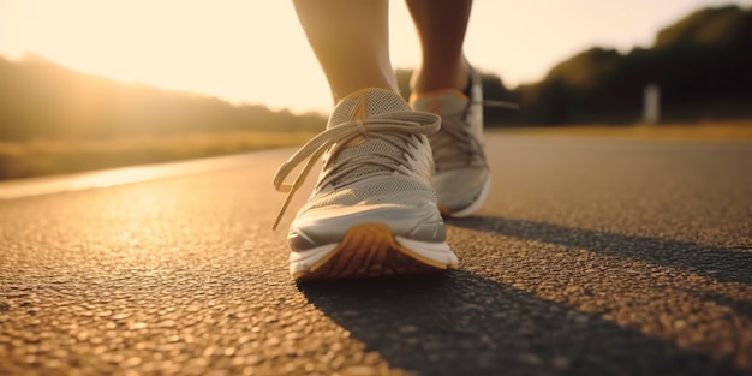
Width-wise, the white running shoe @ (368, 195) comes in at 112 mm.
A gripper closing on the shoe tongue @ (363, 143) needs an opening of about 70 mm.
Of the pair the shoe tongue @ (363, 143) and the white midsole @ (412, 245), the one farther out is the shoe tongue.
